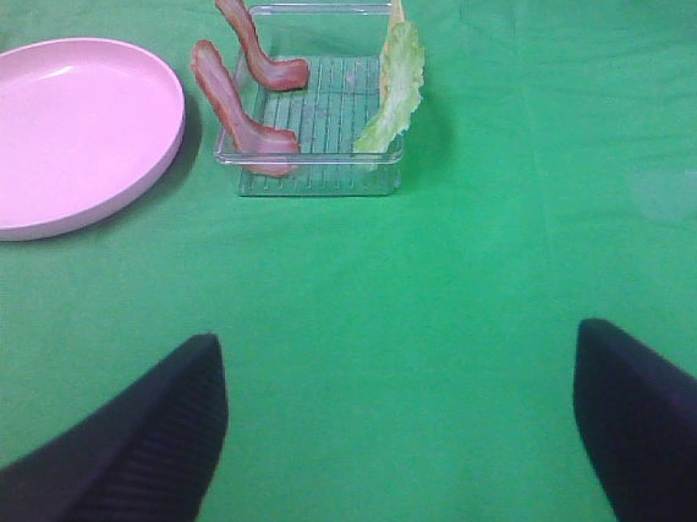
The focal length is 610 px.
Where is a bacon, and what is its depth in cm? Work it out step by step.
Position in the image: (289, 73)
Edge pixels: (215, 1), (297, 88)
Size in the image = sqrt((297 - 215)**2 + (88 - 1)**2) = 120 px
Real size ~ 9.7 cm
Distance from the camera = focal length * real size / size in the image = 610 * 9.7 / 120 = 49.3 cm
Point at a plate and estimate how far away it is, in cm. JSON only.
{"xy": [91, 106], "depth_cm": 51.0}
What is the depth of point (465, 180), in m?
0.47
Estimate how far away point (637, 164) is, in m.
0.48
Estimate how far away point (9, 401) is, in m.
0.36
